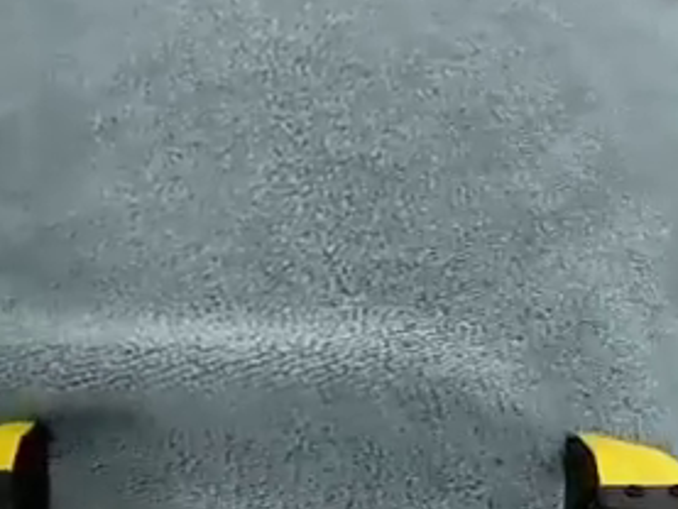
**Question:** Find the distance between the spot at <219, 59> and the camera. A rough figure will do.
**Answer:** 14 centimeters

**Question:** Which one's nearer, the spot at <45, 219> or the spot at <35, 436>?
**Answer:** the spot at <35, 436>

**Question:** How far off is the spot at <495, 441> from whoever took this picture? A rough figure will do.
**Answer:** 11 centimeters

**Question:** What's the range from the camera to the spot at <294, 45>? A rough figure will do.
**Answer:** 14 centimeters

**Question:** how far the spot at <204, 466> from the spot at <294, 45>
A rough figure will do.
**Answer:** 11 centimeters

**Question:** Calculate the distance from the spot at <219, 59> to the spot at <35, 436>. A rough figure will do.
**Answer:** 11 centimeters

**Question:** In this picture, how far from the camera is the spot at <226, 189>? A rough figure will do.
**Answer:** 12 centimeters

